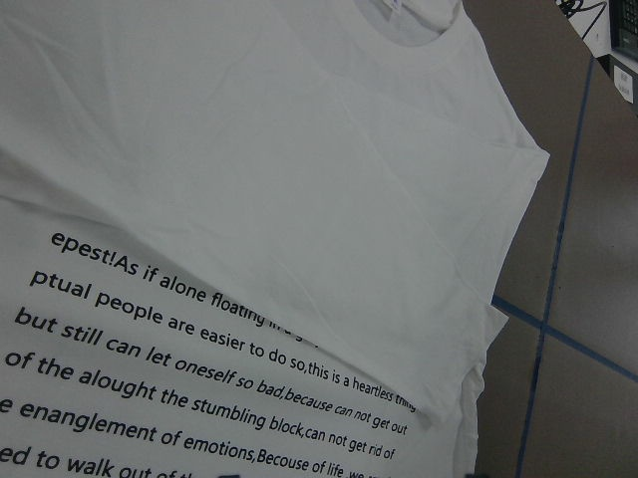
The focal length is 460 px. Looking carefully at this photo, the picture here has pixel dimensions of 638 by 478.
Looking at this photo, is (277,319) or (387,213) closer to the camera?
(277,319)

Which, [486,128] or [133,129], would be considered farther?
[486,128]

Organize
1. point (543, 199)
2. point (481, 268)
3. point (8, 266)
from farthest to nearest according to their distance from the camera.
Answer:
point (543, 199)
point (481, 268)
point (8, 266)

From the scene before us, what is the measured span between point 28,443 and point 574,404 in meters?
0.608

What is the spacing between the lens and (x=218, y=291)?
0.999 ft

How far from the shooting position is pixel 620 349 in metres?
0.688

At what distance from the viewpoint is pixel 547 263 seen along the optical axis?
564 mm

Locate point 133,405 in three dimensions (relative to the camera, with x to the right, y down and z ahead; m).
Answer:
(-0.109, 0.096, 0.271)

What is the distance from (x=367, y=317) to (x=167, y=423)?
6.68 inches

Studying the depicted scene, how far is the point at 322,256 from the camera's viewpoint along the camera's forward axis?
35.4cm

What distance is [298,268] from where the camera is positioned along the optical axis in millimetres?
340

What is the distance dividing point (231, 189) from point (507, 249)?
0.319m

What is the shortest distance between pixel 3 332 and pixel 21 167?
0.084 m

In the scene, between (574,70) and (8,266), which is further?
(574,70)

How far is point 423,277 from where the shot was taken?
1.377ft

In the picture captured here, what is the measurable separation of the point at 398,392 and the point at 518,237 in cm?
24.6

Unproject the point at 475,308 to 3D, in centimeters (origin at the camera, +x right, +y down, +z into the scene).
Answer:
(15.3, 6.6, 45.7)

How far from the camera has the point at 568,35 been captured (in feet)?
2.009

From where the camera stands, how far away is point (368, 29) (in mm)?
391

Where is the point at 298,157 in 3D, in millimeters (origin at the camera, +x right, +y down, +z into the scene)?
(-16, -62, 344)

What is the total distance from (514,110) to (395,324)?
0.301 metres

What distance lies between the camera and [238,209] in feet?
1.027

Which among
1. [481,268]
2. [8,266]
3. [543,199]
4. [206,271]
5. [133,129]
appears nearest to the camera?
[8,266]
